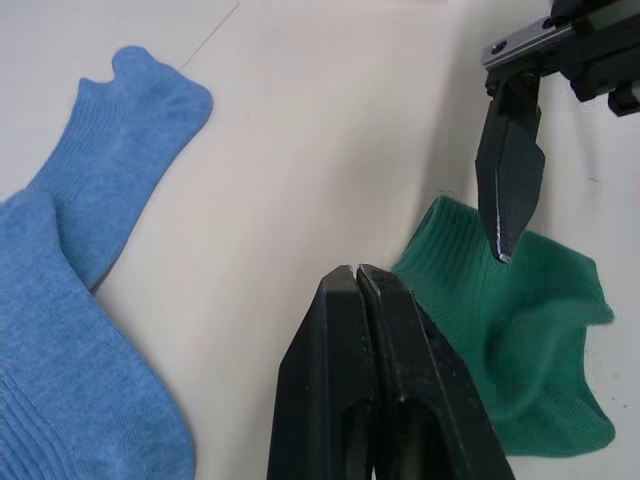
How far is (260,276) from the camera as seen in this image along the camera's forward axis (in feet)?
0.66

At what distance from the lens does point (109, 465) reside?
0.15m

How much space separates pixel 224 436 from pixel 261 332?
1.83 inches

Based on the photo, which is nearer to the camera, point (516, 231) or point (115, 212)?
point (516, 231)

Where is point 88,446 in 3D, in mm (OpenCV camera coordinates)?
(-96, 84, 157)

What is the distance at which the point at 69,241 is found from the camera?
8.39 inches

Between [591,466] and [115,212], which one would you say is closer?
[591,466]

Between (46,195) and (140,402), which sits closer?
(140,402)

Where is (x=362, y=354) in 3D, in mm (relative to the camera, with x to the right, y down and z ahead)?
(6, 18, 63)

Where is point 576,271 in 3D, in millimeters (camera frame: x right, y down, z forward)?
(115, 15, 178)

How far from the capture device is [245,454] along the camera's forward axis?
0.524 ft

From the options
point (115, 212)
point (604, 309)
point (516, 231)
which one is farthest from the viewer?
point (115, 212)

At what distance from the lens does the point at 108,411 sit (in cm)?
16.3

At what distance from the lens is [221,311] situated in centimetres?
19.2

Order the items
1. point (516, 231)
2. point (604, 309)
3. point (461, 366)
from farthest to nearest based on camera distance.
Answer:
point (604, 309) → point (516, 231) → point (461, 366)

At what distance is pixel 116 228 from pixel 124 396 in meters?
0.10

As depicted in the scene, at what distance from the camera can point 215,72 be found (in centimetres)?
28.9

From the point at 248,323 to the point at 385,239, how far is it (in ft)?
0.27

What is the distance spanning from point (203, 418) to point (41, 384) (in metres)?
0.07

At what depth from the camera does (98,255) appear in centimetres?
21.0

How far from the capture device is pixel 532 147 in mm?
153

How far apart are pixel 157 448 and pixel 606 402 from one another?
7.42 inches

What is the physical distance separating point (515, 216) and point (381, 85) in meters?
0.17
